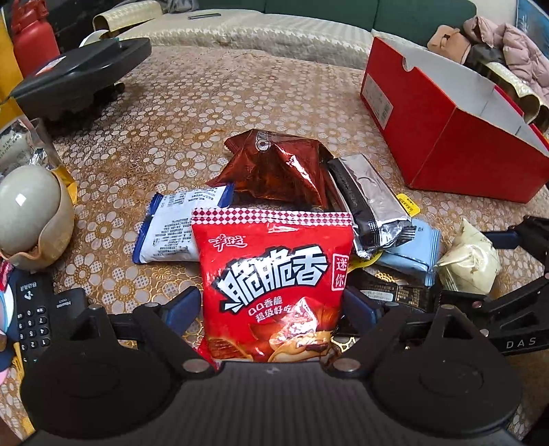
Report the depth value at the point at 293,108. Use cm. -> roughly 31.5 centimetres
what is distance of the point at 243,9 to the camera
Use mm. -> roughly 1098 millimetres
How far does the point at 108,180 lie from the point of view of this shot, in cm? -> roughly 23.1 centimetres
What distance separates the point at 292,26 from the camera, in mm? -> roughly 816 millimetres
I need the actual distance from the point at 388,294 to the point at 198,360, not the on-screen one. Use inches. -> roughly 5.3 inches
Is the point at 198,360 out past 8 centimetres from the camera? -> no
